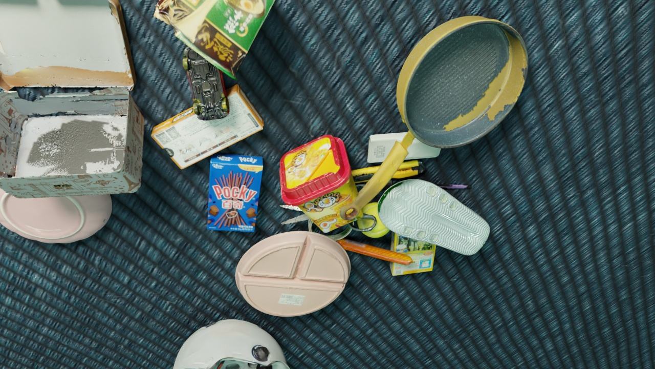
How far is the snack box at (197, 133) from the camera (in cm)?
71.3
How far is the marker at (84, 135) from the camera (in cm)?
69.9
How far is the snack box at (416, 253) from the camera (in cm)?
94.8
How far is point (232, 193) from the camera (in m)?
0.793
